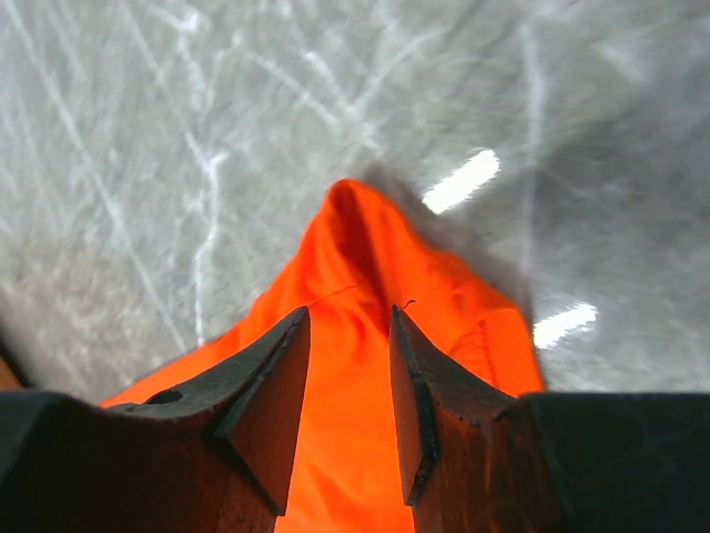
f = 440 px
Input: how far away is the spot at [323, 333] from the camera in this shot
(1) 34.1 cm
(2) 56.5 cm
(3) 93.6 cm
(4) 20.6 cm
Output: (4)
Input: At what distance from the camera does the spot at [83, 122] appear?
(1) 18.7 cm
(2) 7.8 cm
(3) 29.0 cm
(4) 12.1 cm
Output: (3)
Input: Estimate the true distance between the spot at [290, 249] and the spot at [111, 37].
(1) 16.0 cm
(2) 29.8 cm
(3) 8.6 cm
Output: (1)
Input: Quick one: depth of the spot at [111, 37]?
(1) 12.7 cm
(2) 24.3 cm
(3) 46.5 cm
(4) 88.9 cm
Output: (2)
Input: From the camera, how far is the spot at [666, 366]?
(1) 32.5 cm
(2) 14.8 cm
Output: (2)
Input: Between the spot at [172, 260] and the spot at [83, 122], what's the distance?
(1) 17.2 cm
(2) 7.1 cm
(3) 11.0 cm
(4) 4.6 cm
Output: (3)
